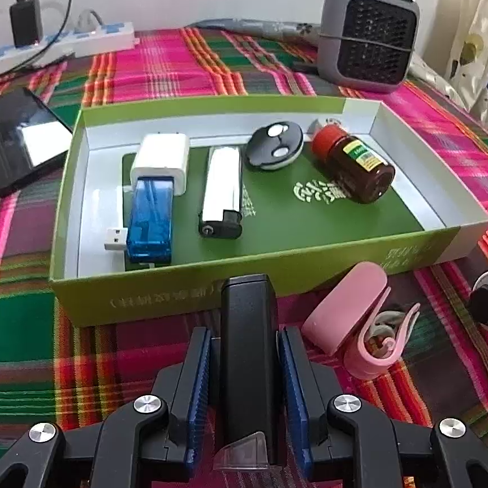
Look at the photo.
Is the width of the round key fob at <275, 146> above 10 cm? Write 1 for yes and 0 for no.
0

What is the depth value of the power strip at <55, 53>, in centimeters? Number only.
35.2

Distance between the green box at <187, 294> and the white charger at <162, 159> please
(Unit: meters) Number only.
0.091

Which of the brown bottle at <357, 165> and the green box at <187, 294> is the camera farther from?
brown bottle

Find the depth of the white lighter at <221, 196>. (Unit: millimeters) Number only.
191

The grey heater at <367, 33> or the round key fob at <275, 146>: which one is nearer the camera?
round key fob

